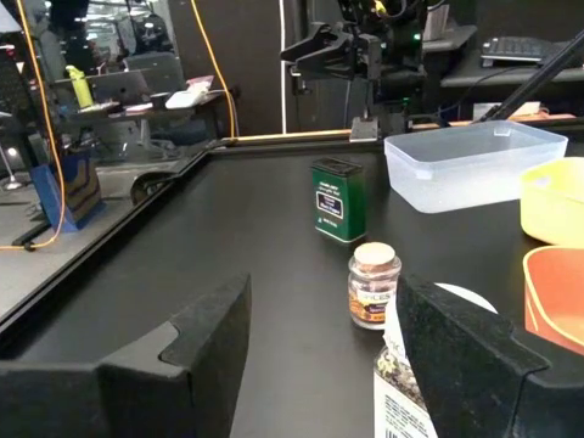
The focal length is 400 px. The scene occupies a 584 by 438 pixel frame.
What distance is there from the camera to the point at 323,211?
0.45m

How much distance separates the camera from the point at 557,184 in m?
0.42

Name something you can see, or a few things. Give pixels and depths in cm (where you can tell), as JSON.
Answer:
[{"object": "green jar", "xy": [337, 201], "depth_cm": 42.6}, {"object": "pinkish-brown jar", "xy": [371, 282], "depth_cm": 29.3}, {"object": "white cap", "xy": [459, 296]}]

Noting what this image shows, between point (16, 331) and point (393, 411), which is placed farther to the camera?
point (16, 331)

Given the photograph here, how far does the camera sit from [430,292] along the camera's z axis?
9.0cm

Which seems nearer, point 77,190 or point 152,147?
point 77,190

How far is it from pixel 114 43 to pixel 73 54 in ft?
1.05

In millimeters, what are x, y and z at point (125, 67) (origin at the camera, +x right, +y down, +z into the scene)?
(-1045, -952, 2434)

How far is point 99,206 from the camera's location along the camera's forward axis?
314.1 cm

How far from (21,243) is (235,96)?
5.950 ft

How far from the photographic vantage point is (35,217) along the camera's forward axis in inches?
121.51

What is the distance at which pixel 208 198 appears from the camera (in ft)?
1.98

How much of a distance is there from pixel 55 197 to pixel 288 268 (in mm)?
2861

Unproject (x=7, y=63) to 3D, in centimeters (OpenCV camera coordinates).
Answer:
(-168.0, -91.8, 225.1)

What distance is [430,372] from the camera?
0.280ft

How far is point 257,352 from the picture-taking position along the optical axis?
304mm

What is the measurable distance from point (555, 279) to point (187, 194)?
501 mm

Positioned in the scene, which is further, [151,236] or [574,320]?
[151,236]
